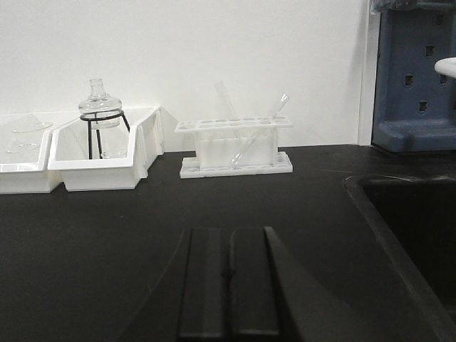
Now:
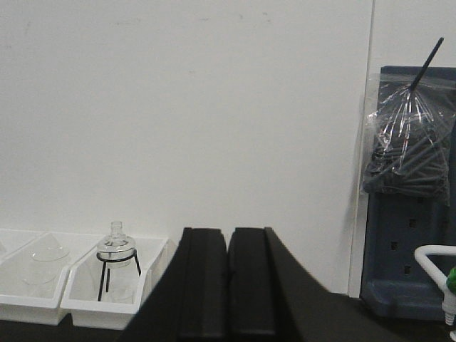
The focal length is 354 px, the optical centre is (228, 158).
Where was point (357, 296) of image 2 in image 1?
[368, 144]
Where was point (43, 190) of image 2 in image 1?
[12, 65]
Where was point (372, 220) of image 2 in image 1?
[384, 53]
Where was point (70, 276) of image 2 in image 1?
[53, 139]
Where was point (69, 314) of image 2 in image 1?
[62, 183]
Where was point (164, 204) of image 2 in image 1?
[149, 67]
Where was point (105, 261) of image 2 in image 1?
[90, 121]
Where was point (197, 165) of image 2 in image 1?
[179, 14]
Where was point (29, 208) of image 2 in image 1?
[1, 87]
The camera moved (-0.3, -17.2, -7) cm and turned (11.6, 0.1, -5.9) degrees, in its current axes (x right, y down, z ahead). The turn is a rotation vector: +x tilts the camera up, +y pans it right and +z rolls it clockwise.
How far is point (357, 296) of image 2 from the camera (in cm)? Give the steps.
Same point in image 1: (368, 144)
Lens distortion: small
With the camera's turn undone = (368, 144) rotated by (-11.6, -0.1, 5.9) degrees = (367, 231)
Disparity in y = 231 - 296 = -65 px
Pixels from centre = 231 - 158 = 73 px
Depth = (focal length * move down - pixels from centre * move ahead) / disparity = (354 * (-17.2) - 73 * (-7)) / (-65) = (-6088.8 - (-511)) / (-65) = -5577.8 / (-65) = 85.8 cm
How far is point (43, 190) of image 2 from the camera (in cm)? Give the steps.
Same point in image 1: (12, 65)
Lens distortion: small
With the camera's turn undone = (12, 65) rotated by (-11.6, -0.1, 5.9) degrees = (26, 118)
Disparity in y = 118 - 190 = -72 px
Pixels from centre = 118 - 158 = -40 px
Depth = (focal length * move down - pixels from centre * move ahead) / disparity = (354 * (-17.2) - (-40) * (-7)) / (-72) = (-6088.8 - 280) / (-72) = -6368.8 / (-72) = 88.5 cm
